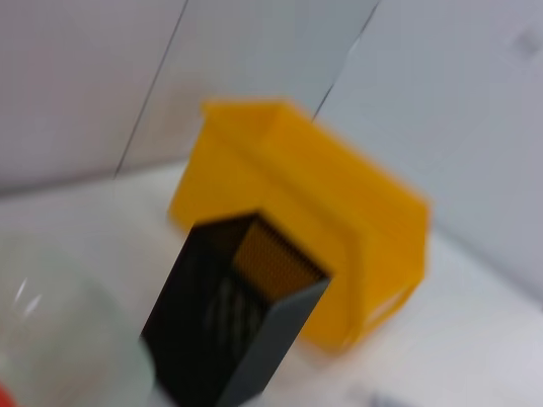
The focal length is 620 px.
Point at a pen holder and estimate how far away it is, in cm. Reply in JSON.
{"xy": [231, 321], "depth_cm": 35.8}
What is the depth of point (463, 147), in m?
0.808
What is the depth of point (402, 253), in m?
0.562
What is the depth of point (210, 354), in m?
0.369
